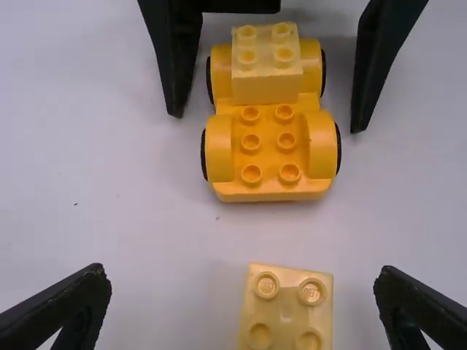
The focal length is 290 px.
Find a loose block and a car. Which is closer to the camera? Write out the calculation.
Loose block: at (288, 314), depth ≈ 10.1 cm
Car: at (269, 156), depth ≈ 12.9 cm
Depths: 10.1 < 12.9
Closer: loose block
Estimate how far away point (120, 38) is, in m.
0.207
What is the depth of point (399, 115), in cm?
15.8
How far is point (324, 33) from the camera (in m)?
0.191
